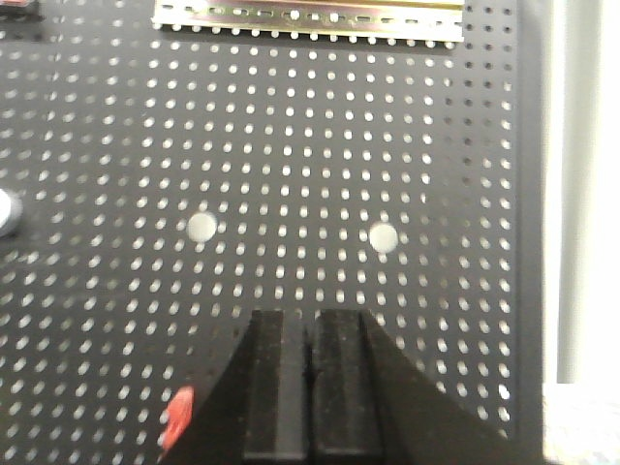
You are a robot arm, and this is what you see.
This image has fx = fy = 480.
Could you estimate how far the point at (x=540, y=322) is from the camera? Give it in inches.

14.7 inches

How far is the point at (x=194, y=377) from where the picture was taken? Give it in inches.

14.2 inches

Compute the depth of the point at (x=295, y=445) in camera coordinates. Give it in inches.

2.8 inches

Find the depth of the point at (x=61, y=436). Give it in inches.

14.0 inches

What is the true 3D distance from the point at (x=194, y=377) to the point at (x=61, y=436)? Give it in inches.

4.1 inches

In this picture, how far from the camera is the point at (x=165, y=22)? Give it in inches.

15.2 inches

